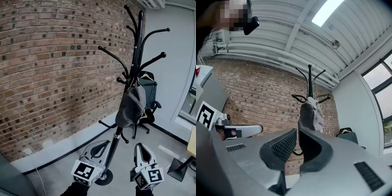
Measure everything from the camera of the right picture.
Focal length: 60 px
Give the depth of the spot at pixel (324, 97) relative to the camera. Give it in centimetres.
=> 156.7 cm, roughly.
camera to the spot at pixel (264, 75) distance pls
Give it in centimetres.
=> It's about 113.3 cm away.
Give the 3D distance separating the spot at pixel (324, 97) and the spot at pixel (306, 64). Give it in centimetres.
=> Roughly 105.7 cm.
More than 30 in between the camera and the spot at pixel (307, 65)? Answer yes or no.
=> yes
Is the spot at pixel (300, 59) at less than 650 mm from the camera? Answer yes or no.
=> no
